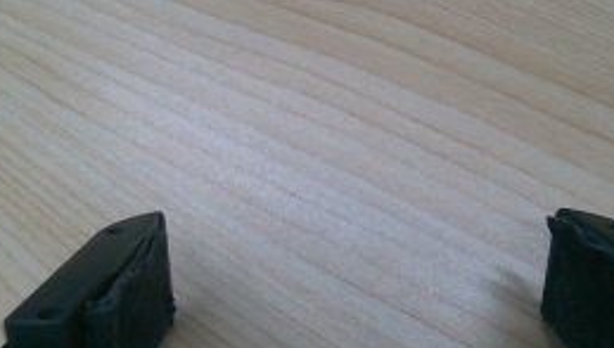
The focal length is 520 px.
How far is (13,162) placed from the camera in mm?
124

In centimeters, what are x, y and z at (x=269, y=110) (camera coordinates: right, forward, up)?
(-0.9, 13.2, 1.6)

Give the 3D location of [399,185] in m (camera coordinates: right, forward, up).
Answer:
(0.021, 0.119, -0.003)

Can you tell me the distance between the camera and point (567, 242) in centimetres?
8.2

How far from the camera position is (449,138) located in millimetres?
127

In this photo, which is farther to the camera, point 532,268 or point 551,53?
point 551,53

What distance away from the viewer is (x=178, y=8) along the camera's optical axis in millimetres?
152

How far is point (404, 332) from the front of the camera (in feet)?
0.330

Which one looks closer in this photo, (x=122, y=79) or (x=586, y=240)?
(x=586, y=240)

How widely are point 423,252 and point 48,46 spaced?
11.4 centimetres

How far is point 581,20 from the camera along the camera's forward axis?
149mm

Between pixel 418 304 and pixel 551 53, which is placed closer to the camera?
pixel 418 304

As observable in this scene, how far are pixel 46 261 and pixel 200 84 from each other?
0.057 metres

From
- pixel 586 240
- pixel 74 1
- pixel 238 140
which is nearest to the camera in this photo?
pixel 586 240

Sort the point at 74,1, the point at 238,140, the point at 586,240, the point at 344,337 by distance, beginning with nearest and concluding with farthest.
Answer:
the point at 586,240 → the point at 344,337 → the point at 238,140 → the point at 74,1

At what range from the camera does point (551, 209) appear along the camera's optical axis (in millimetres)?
116

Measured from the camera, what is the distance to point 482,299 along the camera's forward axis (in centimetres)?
10.4

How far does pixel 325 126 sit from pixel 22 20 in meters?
0.094

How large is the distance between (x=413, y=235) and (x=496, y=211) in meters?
0.020

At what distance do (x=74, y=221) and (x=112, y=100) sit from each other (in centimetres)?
3.5

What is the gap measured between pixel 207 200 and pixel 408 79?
2.43 inches

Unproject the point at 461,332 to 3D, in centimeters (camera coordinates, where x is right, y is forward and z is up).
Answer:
(3.1, 10.1, -3.2)

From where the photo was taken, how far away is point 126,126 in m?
0.129
